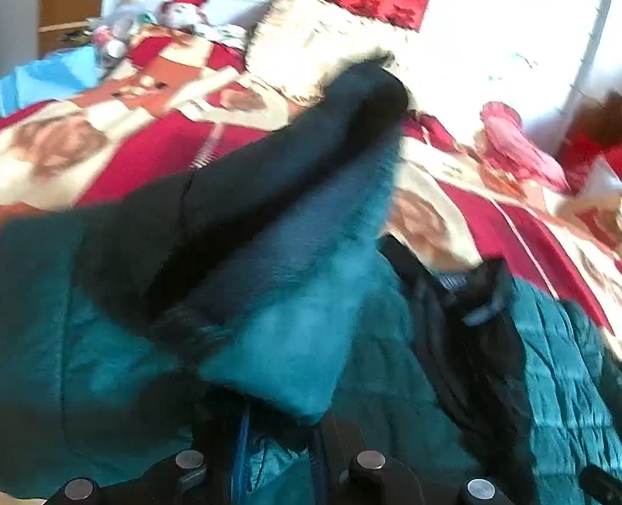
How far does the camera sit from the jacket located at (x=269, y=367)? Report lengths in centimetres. Maybe 8.1 centimetres.
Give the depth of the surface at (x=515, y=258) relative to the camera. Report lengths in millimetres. Looks like 484 millimetres.
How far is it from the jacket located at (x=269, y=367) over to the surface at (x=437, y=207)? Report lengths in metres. Estimated: 0.500 metres.
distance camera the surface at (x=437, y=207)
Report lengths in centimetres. Close to 52.8 centimetres.
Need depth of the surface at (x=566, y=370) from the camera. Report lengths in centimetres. I'd estimate 29.0 centimetres.
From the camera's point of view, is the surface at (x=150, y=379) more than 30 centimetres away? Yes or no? No.
